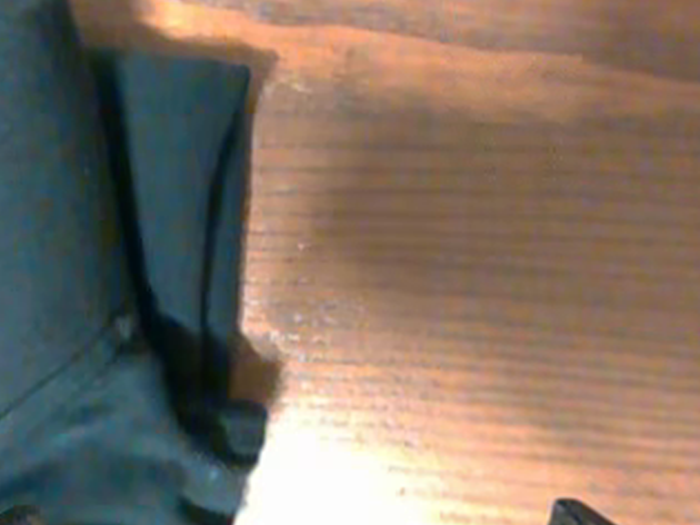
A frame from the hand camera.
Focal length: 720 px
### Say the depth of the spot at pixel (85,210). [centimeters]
Maybe 15.6 centimeters.

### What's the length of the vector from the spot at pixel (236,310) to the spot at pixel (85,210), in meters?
Roughly 0.041 meters.

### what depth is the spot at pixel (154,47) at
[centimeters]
Depth: 17.1 centimeters.

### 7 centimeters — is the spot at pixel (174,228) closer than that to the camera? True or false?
false

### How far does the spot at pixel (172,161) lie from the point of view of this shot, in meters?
That's 0.168 meters.

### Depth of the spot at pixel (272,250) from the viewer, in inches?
About 6.7 inches from the camera.

